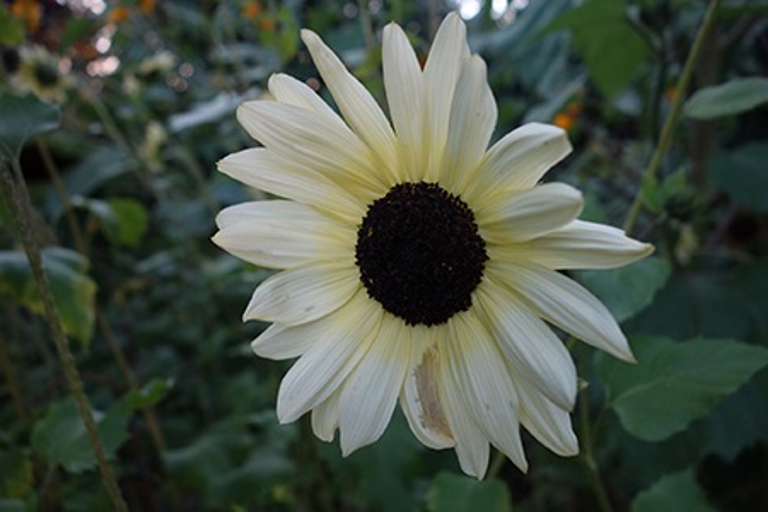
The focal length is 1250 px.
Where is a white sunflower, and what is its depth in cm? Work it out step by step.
Pixel: (418, 256)
Edge pixels: (302, 31), (524, 468)
Span in the image = sqrt((524 - 302)^2 + (468 - 31)^2) = 490 px
Physical span ≈ 14.1 cm
Depth = focal length * physical span / span in the image = 1250 * 14.1 / 490 = 36.0 cm
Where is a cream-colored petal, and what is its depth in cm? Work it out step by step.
Pixel: (442, 87)
Edge pixels: (429, 180), (453, 12)
Span in the image = sqrt((453 - 429)^2 + (180 - 12)^2) = 170 px
Physical span ≈ 4.7 cm
Depth = focal length * physical span / span in the image = 1250 * 4.7 / 170 = 34.6 cm
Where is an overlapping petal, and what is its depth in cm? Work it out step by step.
Pixel: (405, 99)
Edge pixels: (393, 24), (418, 180)
Span in the image = sqrt((418 - 393)^2 + (180 - 24)^2) = 158 px
Physical span ≈ 4.4 cm
Depth = focal length * physical span / span in the image = 1250 * 4.4 / 158 = 34.8 cm
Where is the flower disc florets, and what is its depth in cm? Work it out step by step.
Pixel: (420, 253)
Edge pixels: (405, 183), (436, 323)
Span in the image = sqrt((436 - 405)^2 + (323 - 183)^2) = 143 px
Physical span ≈ 4.2 cm
Depth = focal length * physical span / span in the image = 1250 * 4.2 / 143 = 36.7 cm
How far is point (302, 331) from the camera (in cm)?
36.9
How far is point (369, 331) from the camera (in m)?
0.373
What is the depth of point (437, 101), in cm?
35.1
